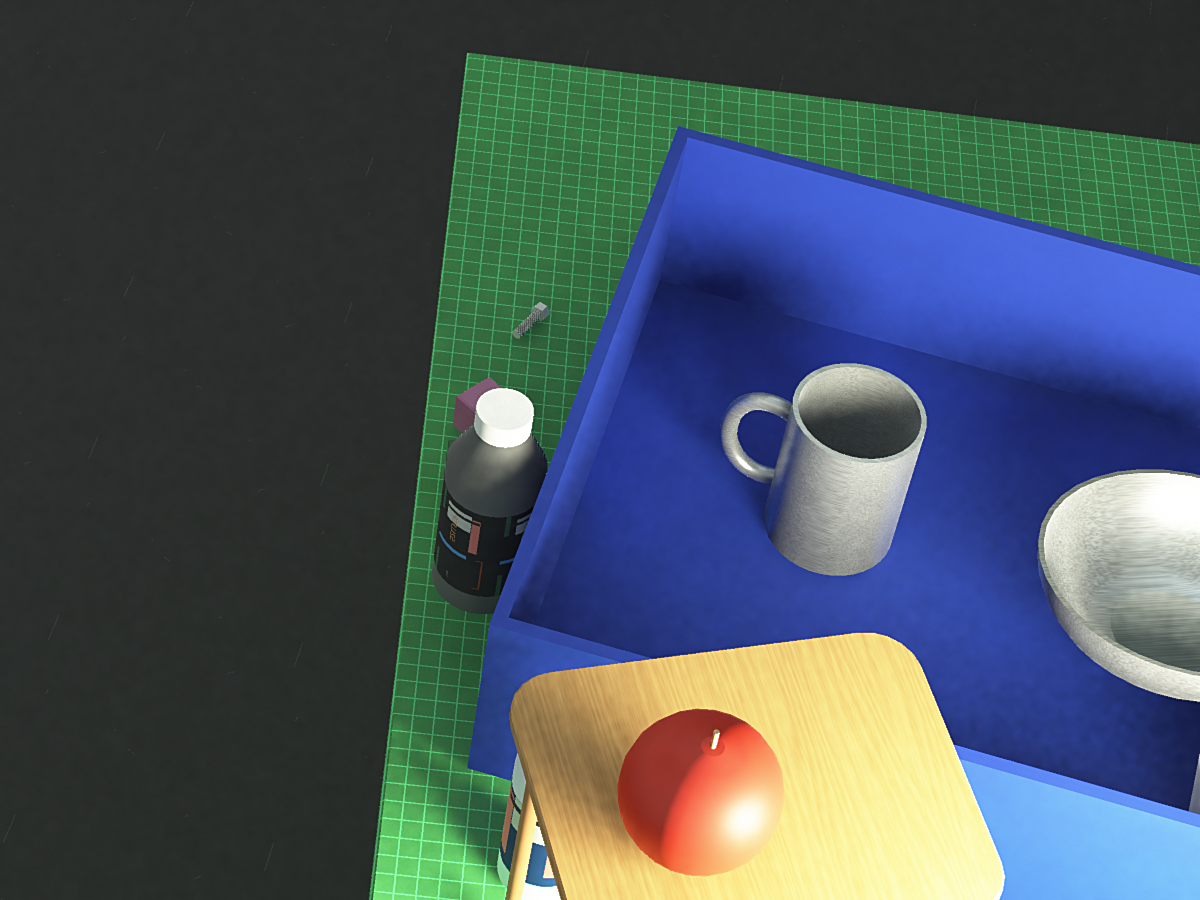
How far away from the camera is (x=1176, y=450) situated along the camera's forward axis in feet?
5.726

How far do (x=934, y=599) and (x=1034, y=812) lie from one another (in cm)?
23.1

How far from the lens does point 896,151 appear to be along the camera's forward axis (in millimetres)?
1903

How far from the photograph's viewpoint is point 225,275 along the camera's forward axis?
2.923 m

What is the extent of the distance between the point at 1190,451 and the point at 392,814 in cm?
55.5

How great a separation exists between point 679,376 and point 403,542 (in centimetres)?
101.6

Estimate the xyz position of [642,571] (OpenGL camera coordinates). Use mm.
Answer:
(24, -68, -1628)

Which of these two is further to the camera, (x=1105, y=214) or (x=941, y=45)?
(x=941, y=45)

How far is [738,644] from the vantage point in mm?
1601

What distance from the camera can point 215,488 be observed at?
107.53 inches

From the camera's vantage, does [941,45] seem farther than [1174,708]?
Yes

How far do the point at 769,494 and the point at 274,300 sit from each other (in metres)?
1.334

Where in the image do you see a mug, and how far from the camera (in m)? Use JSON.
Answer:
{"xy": [826, 486], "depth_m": 1.594}

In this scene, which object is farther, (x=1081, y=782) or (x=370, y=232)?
(x=370, y=232)

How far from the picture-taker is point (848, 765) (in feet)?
4.292

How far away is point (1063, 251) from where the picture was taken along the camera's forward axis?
66.58 inches

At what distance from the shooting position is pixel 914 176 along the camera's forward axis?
188.8cm

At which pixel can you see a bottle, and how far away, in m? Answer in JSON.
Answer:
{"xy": [487, 501], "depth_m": 1.529}

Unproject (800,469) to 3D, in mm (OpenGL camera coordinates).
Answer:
(110, -11, -1600)
